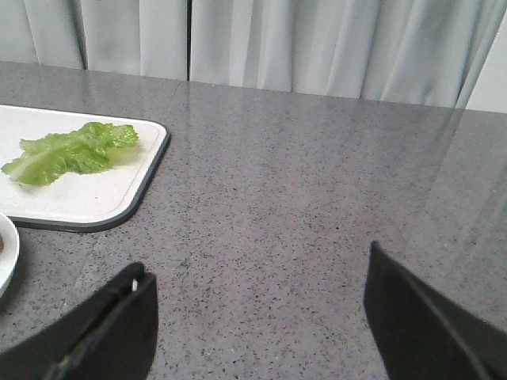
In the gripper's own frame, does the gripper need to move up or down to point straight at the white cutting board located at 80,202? down
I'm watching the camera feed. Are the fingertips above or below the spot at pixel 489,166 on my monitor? below
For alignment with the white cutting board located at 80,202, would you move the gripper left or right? left
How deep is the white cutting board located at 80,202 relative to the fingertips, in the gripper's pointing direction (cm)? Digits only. 27.0
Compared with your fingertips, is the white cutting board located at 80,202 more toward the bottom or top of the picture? top
